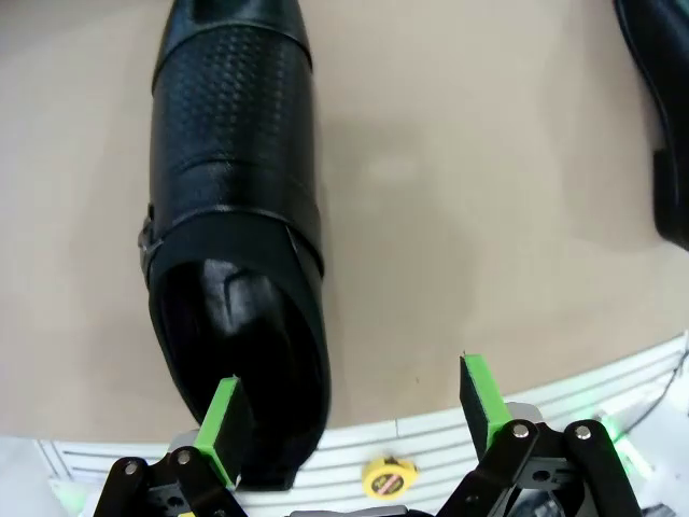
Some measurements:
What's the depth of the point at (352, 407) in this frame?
around 0.254 meters
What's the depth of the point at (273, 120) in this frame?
around 0.146 meters
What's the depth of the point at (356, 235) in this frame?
around 0.226 meters
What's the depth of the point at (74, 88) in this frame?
around 0.186 meters
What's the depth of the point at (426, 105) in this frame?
around 0.211 meters
